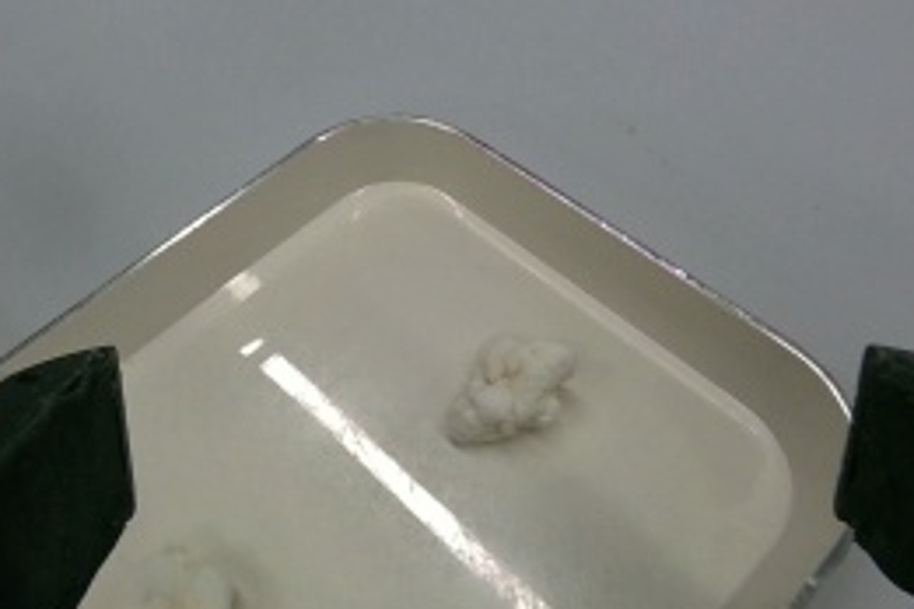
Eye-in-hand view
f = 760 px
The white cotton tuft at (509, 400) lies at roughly six inches from the camera.
